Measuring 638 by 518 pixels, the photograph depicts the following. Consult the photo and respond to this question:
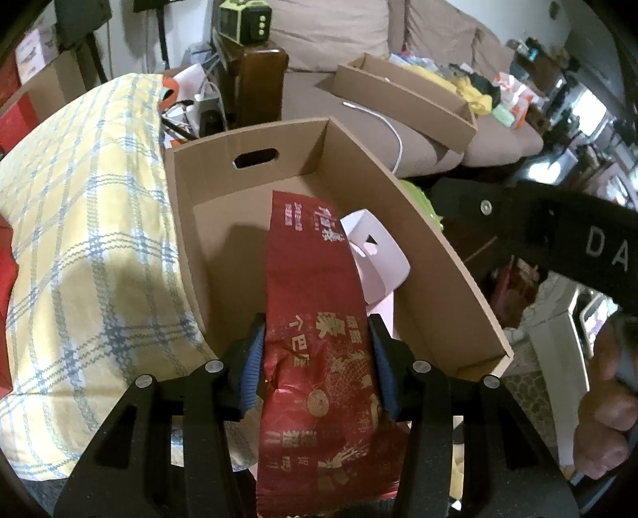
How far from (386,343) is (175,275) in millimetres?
125

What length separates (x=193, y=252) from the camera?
0.223 metres

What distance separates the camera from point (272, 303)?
0.113 m

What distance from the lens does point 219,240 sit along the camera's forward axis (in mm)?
320

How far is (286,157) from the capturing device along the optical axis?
0.360 metres

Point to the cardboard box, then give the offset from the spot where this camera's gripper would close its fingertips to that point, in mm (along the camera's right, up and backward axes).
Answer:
[419,239], offset (112, 54, -122)

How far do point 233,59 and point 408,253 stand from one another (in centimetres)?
38.1

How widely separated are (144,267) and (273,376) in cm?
8.3

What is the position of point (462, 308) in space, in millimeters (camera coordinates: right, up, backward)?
(150, -53, -218)

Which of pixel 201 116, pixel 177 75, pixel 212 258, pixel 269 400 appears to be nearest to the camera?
pixel 269 400

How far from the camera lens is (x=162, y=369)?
8.2 cm

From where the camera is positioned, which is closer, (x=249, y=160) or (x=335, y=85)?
(x=249, y=160)

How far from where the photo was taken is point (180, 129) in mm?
415

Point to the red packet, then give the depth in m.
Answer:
[315,318], 0.108 m

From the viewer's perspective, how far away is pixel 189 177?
297 mm

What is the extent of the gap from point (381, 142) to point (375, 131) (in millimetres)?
31

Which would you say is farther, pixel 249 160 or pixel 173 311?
pixel 249 160

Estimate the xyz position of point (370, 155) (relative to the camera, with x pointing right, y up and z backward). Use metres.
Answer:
(0.067, 0.128, -0.287)

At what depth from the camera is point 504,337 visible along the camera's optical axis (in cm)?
17.9
